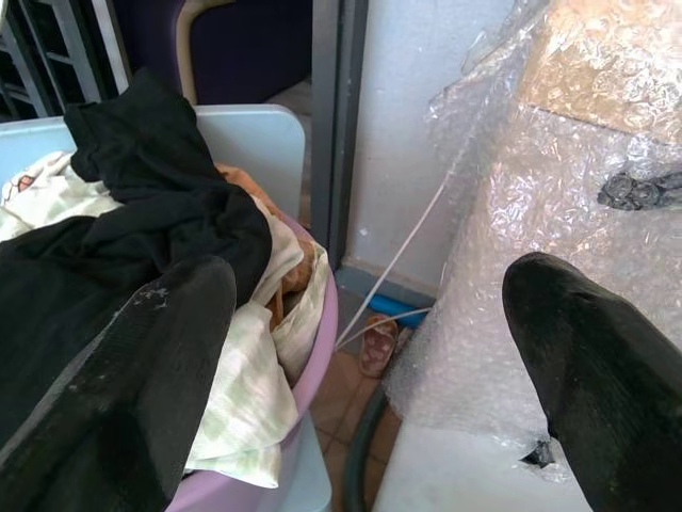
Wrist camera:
Question: quick q: the spot at (488, 148) under 10 cm from the cam?
Options: Yes | No
Answer: No

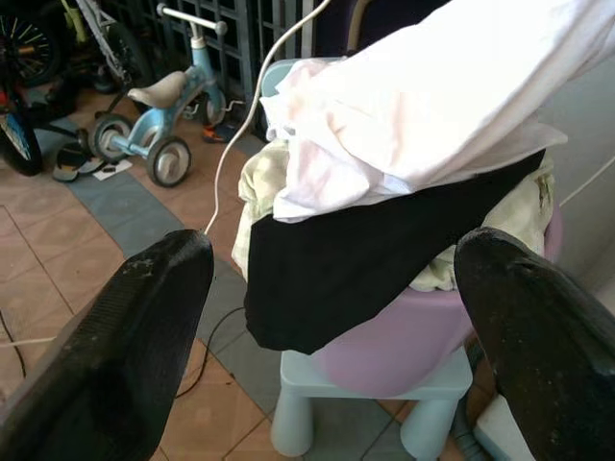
Question: quick q: the spot at (222, 383) under 40 cm from the cam?
Options: Yes | No
Answer: No

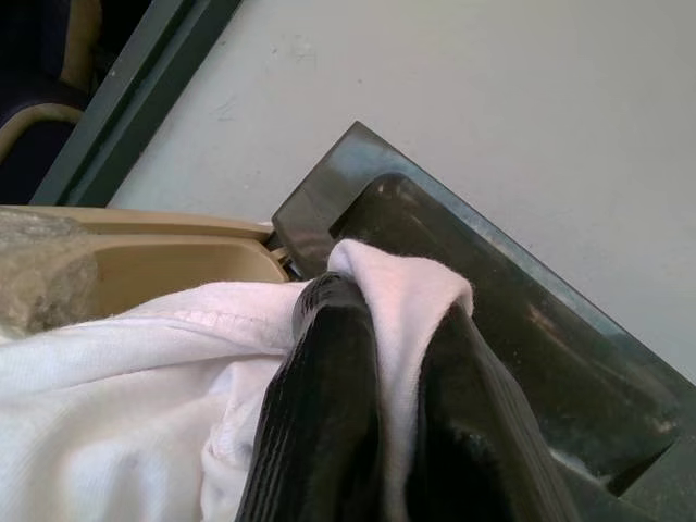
Question: quick q: the spot at (95, 243) under 10 cm from the cam?
Options: Yes | No
Answer: No

